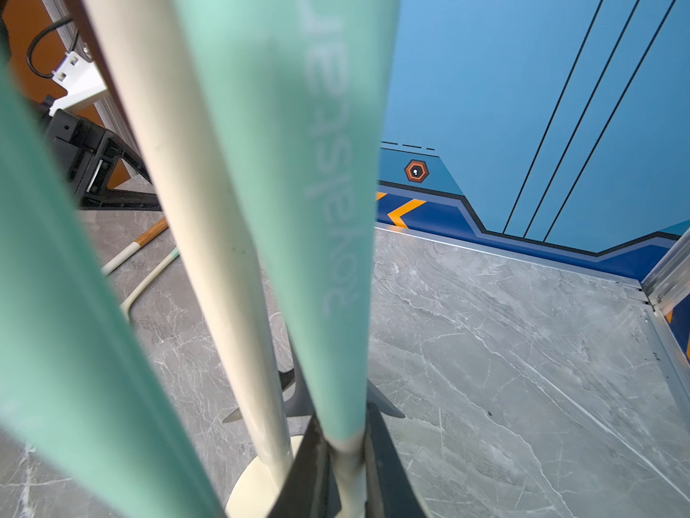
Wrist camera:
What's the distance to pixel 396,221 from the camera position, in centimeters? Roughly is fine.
65

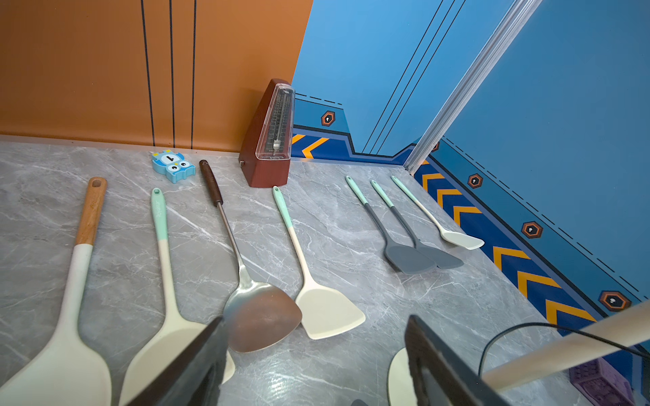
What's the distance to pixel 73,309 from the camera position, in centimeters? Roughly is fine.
25

